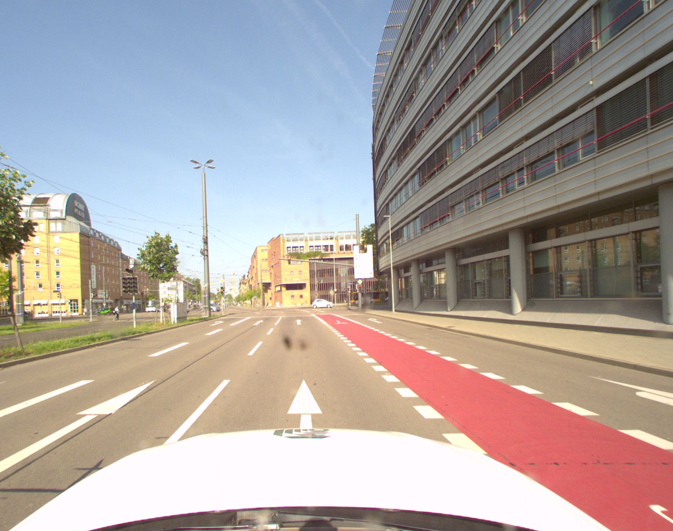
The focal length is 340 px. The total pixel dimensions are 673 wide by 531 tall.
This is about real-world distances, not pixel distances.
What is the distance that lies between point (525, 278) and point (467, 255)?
5710mm

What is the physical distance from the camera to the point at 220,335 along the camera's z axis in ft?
47.1

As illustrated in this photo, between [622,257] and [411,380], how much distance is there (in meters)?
11.1

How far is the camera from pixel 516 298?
1646 centimetres

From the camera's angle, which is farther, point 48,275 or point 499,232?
point 48,275

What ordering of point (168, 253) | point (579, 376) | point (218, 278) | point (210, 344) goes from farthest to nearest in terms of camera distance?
point (218, 278) → point (168, 253) → point (210, 344) → point (579, 376)

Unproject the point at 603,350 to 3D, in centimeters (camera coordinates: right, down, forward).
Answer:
(653, 214, 913)

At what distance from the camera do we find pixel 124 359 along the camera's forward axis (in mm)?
8352

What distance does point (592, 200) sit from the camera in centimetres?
1270

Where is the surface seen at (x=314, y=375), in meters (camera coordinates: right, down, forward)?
(-0.46, 2.20, 6.70)

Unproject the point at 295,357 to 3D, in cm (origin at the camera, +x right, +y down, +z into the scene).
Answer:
(-112, 243, 882)

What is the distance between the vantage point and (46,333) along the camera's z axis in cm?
1940

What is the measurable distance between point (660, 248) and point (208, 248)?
1127 inches

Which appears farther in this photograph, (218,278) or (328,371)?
(218,278)

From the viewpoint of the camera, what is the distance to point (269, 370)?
716cm

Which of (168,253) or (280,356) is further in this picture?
(168,253)

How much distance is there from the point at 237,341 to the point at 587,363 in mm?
10144

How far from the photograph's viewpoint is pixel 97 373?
6603 mm

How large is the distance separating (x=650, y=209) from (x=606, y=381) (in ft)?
27.9

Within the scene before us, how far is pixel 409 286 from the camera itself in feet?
113

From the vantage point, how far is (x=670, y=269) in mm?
10756

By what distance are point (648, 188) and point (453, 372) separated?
917cm

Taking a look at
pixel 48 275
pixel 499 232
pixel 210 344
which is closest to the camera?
pixel 210 344
